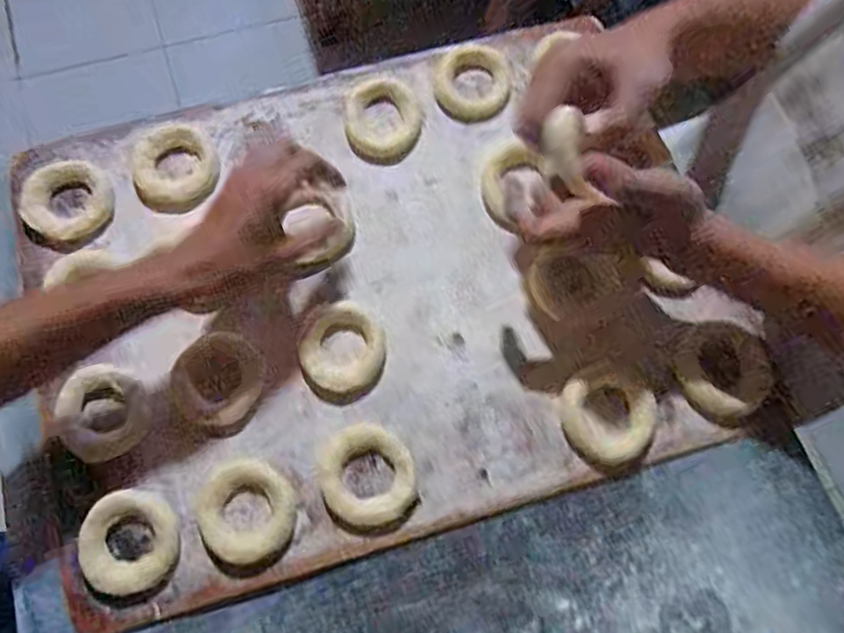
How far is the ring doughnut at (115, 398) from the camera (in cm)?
48.4
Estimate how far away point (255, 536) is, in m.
0.459
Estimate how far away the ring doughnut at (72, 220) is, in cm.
54.4
